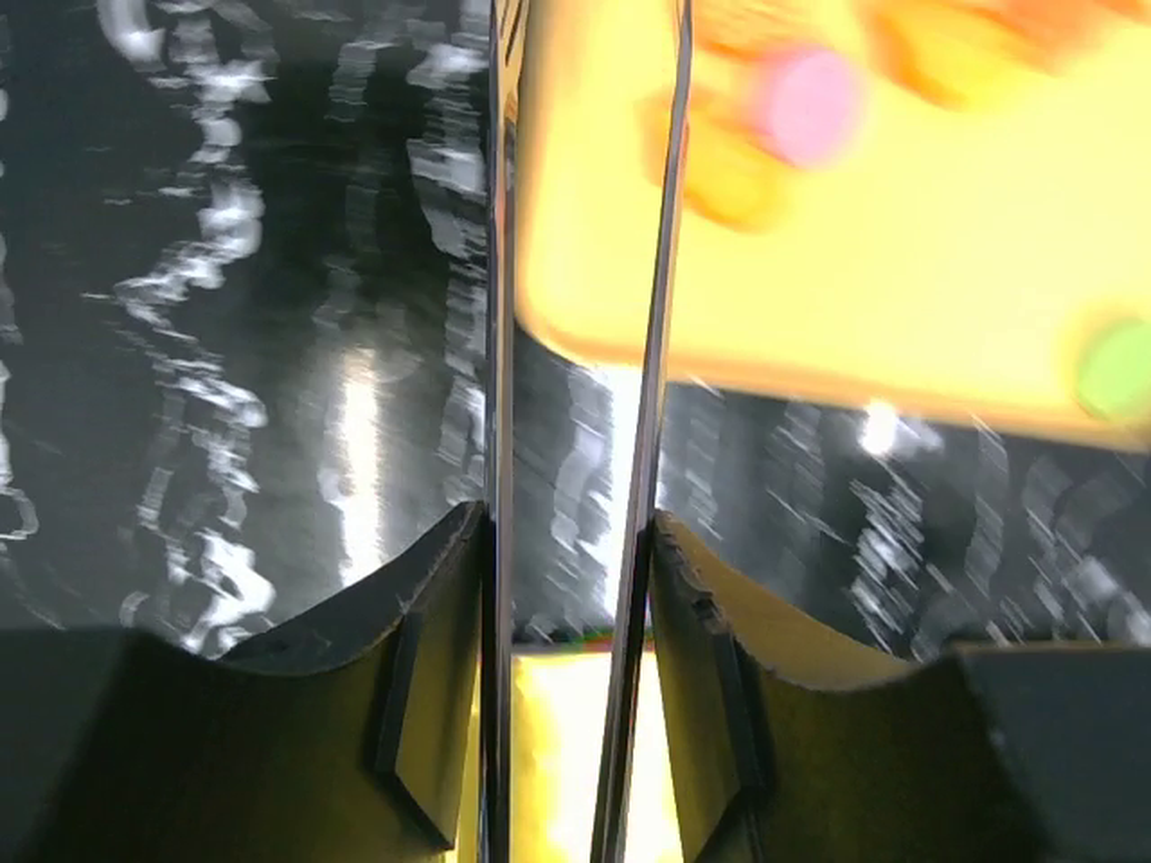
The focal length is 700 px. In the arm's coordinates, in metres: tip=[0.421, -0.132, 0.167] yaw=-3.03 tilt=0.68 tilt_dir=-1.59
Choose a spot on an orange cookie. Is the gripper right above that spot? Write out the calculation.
Orange cookie: at (745, 27)
Spot straight below the gripper: (535, 416)
Offset right in the picture ≈ 0.076 m
Offset up in the picture ≈ 0.149 m
Picture right, in the arm's axes = (cos(yaw), sin(yaw)) = (cos(-3.03), sin(-3.03)) = (-0.994, -0.111)
Picture up, in the arm's axes = (-sin(yaw), cos(yaw)) = (0.111, -0.994)
Move = offset right · picture right + offset up · picture up = 0.076 · (-0.994, -0.111) + 0.149 · (0.111, -0.994) = (-0.059, -0.157) m
Goal = tip + move = (0.421, -0.132) + (-0.059, -0.157) = (0.362, -0.289) m
Length of the move = √((-0.059)² + (-0.157)²) = 0.168 m
Lined up (within 0.02 m)? 0.168 ≥ 0.02, so no
